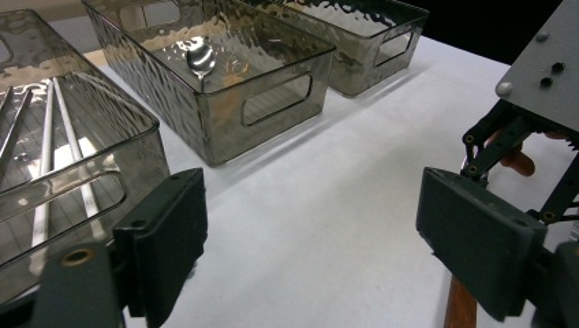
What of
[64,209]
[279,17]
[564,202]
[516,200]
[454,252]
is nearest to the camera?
[454,252]

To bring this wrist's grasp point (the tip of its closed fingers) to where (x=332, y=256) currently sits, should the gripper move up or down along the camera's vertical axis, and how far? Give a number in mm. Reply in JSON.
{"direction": "down", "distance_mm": 59}

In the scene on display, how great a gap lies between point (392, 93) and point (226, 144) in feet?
0.79

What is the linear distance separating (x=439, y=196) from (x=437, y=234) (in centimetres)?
1.1

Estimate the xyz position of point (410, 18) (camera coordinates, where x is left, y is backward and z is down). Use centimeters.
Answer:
(-16.8, -41.0, -20.3)

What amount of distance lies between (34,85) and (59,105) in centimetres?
6.0

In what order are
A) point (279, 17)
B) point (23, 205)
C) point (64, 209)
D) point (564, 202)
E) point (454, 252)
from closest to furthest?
point (454, 252)
point (23, 205)
point (564, 202)
point (64, 209)
point (279, 17)

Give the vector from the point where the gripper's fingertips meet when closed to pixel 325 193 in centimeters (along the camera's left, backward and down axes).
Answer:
(-2.2, -14.2, 1.7)

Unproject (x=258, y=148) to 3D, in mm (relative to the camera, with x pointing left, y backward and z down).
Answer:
(30, -290, -16)

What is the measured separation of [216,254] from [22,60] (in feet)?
1.04

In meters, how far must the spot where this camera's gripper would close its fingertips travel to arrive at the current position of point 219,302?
0.12

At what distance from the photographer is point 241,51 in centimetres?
41.0

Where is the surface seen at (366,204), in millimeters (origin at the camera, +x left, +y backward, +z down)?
(-65, -250, 34)

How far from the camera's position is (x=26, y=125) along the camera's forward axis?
286 millimetres

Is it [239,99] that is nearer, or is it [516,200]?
[239,99]

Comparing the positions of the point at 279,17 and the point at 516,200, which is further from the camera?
the point at 279,17

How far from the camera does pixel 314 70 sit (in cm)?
28.3

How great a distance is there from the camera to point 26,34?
310 mm

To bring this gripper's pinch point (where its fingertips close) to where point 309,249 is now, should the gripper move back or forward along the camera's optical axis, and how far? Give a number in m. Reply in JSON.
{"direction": "forward", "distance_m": 0.103}

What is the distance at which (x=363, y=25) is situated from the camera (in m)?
0.47

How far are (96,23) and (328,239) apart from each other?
353 millimetres

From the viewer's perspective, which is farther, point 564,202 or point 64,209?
point 64,209

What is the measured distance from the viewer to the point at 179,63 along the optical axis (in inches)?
15.56

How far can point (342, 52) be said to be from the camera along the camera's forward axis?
34.1cm

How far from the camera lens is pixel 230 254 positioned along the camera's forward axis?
20.8cm

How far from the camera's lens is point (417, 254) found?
8.62 inches

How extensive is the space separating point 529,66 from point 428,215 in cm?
15.5
